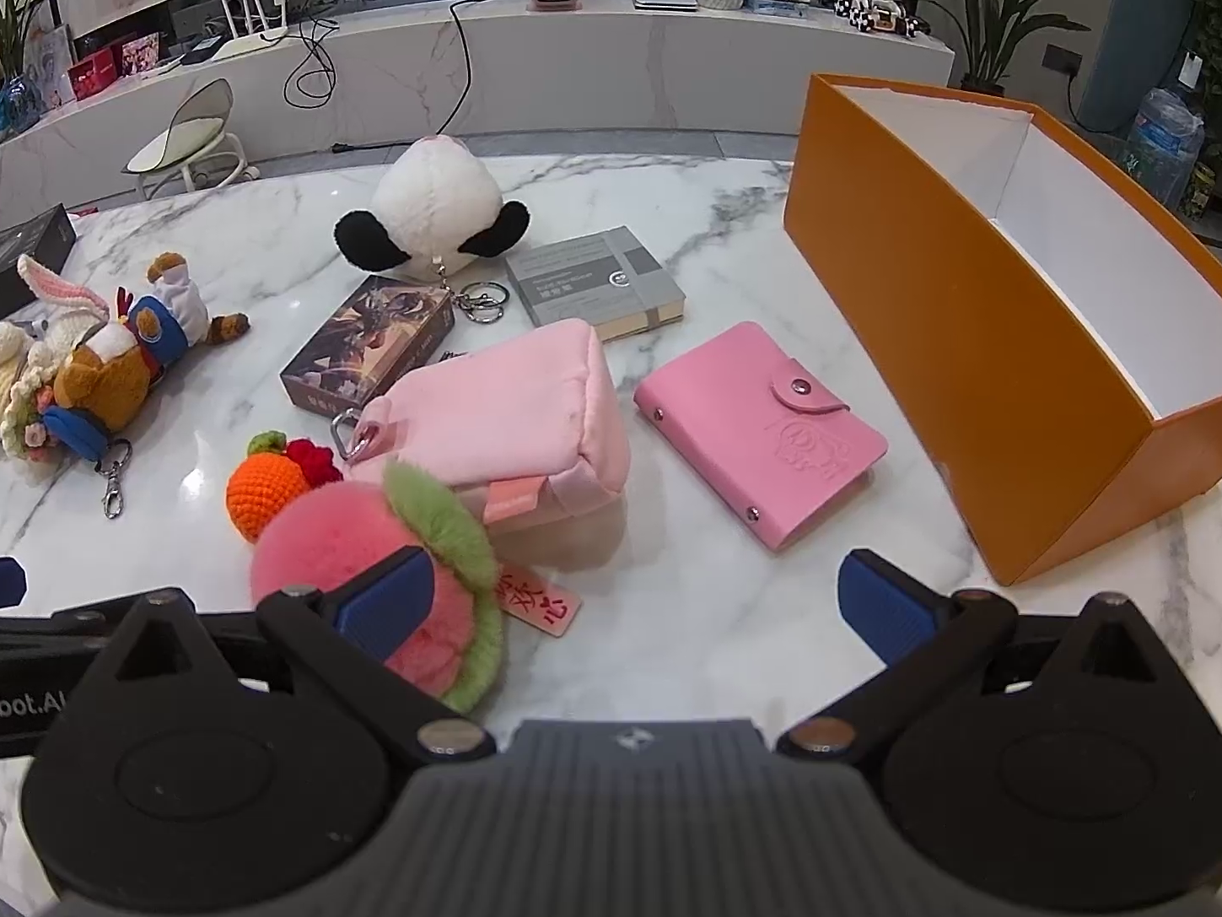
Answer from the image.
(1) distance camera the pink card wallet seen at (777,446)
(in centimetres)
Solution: around 27.3 centimetres
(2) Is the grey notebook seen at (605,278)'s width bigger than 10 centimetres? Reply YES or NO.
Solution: NO
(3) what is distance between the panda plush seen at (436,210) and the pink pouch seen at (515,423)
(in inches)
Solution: around 6.8 inches
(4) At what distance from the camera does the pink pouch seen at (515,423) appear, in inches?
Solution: around 8.9 inches
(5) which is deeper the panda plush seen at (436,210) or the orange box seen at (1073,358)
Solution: the panda plush
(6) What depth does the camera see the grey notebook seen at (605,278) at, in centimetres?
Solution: around 35.2 centimetres
